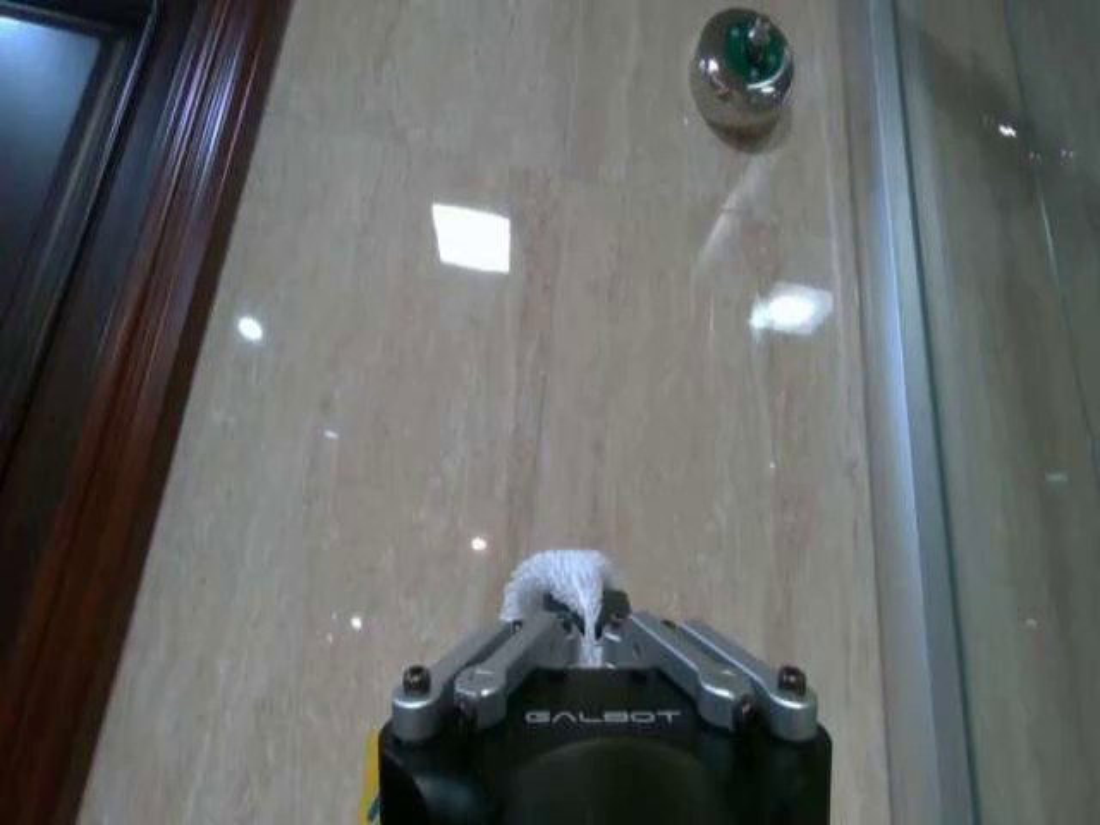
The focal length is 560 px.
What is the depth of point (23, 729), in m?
0.314
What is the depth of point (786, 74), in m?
0.479
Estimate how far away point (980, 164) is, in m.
0.504
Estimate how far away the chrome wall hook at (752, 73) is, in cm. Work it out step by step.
Real size ~ 8.5 cm
Opposite edges: (694, 62), (792, 81)
Size in the image = sqrt((792 - 694)**2 + (81 - 62)**2) = 100 px
Distance = focal length * real size / size in the image = 560 * 8.5 / 100 = 47.6 cm
